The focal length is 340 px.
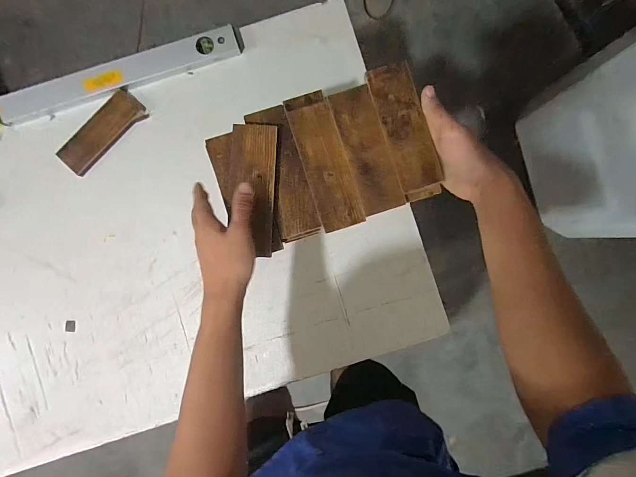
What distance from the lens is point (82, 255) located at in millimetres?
664

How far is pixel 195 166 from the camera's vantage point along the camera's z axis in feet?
2.173

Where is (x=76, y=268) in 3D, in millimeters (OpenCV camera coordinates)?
(-478, 59, 665)

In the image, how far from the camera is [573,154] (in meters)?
1.135

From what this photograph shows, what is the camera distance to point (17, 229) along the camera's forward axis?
661 mm

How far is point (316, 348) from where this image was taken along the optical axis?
659 millimetres

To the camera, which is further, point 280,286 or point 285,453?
point 280,286

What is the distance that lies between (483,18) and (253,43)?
1.231m

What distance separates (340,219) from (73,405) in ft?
2.131

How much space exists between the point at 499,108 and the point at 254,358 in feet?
4.633

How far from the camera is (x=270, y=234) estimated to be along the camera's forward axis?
452 millimetres

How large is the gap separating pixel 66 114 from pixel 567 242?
5.415 ft

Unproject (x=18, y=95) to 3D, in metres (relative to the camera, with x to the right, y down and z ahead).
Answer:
(-0.571, -0.273, 0.641)

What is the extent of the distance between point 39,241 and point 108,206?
15.1 centimetres

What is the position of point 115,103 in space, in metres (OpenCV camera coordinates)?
(-0.394, -0.263, 0.651)

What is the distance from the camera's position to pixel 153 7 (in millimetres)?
1528

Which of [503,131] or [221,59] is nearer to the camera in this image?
[221,59]

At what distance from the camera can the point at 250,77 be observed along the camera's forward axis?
660 millimetres

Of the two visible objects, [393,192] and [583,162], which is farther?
[583,162]

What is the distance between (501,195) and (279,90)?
0.467 m

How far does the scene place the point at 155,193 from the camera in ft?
2.154

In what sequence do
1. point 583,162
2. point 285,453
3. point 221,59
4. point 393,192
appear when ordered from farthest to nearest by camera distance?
1. point 583,162
2. point 221,59
3. point 285,453
4. point 393,192

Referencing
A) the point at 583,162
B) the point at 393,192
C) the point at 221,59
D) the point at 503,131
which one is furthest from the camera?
the point at 503,131
